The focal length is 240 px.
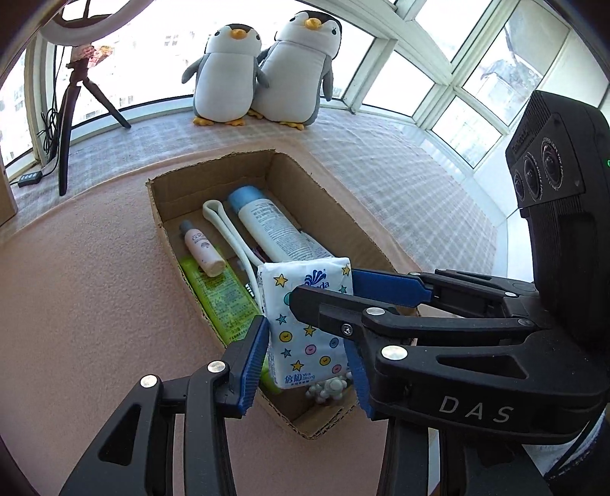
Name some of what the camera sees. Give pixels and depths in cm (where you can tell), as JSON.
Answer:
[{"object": "green tube", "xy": [219, 301], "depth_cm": 19.4}, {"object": "white-framed bay windows", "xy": [438, 75]}, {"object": "tissue pack", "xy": [302, 328]}]

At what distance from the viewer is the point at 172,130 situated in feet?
1.095

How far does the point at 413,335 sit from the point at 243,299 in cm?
16.3

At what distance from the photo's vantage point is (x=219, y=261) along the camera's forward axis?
0.197 m

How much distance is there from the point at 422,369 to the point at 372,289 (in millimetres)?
95

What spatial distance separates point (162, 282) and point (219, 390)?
17.4 centimetres

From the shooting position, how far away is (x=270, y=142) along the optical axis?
39.6 cm

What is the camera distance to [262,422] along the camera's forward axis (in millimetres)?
166

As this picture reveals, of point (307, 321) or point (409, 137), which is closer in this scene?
point (307, 321)

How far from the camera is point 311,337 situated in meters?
0.123

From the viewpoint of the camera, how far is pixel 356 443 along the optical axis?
0.177 m

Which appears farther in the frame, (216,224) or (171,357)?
(216,224)

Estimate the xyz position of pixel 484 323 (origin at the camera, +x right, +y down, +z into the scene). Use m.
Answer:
(0.062, 0.022, 0.063)

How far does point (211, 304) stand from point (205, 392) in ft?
0.449

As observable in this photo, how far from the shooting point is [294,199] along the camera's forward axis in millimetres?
288

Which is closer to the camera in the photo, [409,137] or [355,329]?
[355,329]

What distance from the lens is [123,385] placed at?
0.440 ft

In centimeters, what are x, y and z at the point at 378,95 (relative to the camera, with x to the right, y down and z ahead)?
(30.8, -70.8, 79.5)
